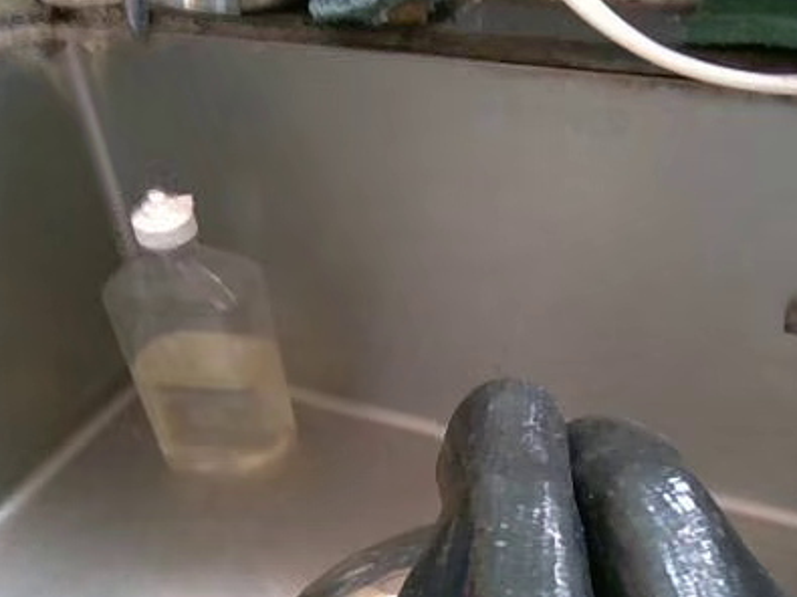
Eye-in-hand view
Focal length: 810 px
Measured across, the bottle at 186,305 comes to 80mm.
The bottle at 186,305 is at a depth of 395mm.
